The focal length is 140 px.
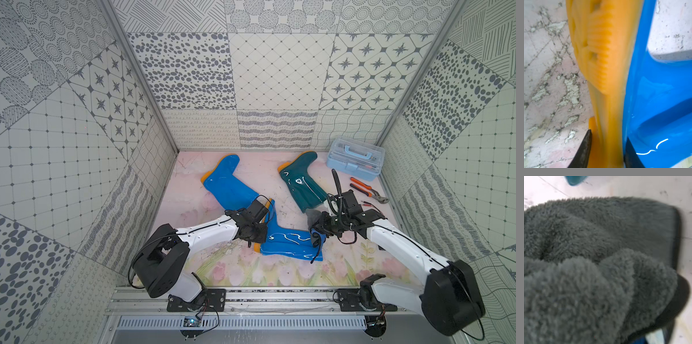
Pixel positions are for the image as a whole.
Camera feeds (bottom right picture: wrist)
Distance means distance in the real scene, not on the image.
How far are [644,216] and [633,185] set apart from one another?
30 millimetres

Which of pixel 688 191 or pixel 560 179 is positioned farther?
pixel 560 179

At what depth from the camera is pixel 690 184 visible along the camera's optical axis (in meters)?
0.12

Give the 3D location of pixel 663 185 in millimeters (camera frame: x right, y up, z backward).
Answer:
(40, 55, -129)

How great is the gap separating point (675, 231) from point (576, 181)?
0.09 metres

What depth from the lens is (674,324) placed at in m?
0.15

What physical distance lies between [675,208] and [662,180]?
2.2 centimetres

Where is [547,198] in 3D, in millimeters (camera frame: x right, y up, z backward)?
(-74, 71, -160)

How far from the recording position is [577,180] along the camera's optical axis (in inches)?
5.10

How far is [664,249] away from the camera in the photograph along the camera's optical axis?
0.429 ft

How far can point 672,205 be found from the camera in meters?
0.13

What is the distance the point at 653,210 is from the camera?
5.04 inches

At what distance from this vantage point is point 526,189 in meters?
0.17

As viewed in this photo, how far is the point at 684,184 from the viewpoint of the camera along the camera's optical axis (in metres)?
0.13

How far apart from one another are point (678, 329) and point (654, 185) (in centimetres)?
12.1

